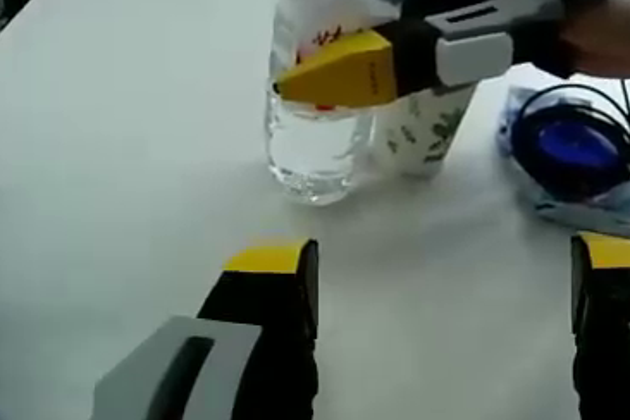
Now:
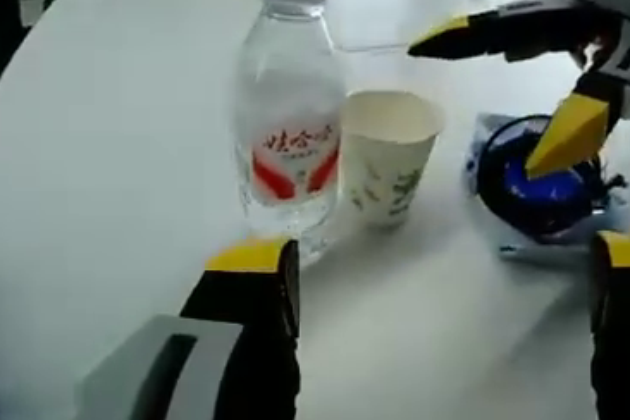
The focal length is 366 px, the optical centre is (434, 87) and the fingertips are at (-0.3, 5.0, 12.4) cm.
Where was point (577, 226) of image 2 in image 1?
[614, 191]
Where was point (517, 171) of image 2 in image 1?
[551, 135]
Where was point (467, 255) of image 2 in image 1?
[501, 211]
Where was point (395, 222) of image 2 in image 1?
[427, 172]
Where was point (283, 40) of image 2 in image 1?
out of view
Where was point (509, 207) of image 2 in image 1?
[543, 168]
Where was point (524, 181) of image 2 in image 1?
[558, 145]
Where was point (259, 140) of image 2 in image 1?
[309, 36]
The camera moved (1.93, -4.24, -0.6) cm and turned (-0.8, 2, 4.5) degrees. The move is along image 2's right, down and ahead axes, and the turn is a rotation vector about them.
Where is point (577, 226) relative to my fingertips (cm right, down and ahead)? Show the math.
Same point in image 1: (614, 191)
Lens distortion: too large to triangulate
Estimated depth ≈ 24.7 cm
Right of the camera ≈ 10.8 cm
Down from the camera ≈ 10.5 cm
Offset = (right, down, depth) - fingertips = (10.8, 10.5, 24.7) - (-0.3, 5.0, 12.4) = (11.1, 5.5, 12.3) cm
If I closed now, would that point be between the fingertips? no
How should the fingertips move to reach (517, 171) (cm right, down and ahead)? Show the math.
Same point in image 1: (551, 135)
Lens distortion: small
Without the rotation = (551, 135) rotated by (0.8, -2, -4.5) degrees = (540, 121)
Parallax in y = 121 - 171 = -50 px
Pixels from centre = 121 - 87 = 34 px
Depth = (focal length * move down - pixels from centre * move ahead) / parallax = (366 * (-4.24) - 34 * (-0.6)) / (-50) = (-1551.84 - (-20.4)) / (-50) = -1531.44 / (-50) = 30.6 cm
Right of the camera ≈ 7.2 cm
Down from the camera ≈ 7.3 cm
Offset = (right, down, depth) - fingertips = (7.2, 7.3, 30.6) - (-0.3, 5.0, 12.4) = (7.5, 2.3, 18.2) cm
If I closed now, would that point be between the fingertips? no
